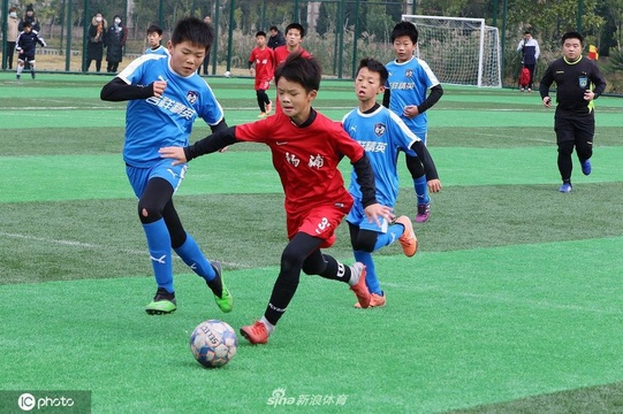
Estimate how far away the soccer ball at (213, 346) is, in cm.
657.8
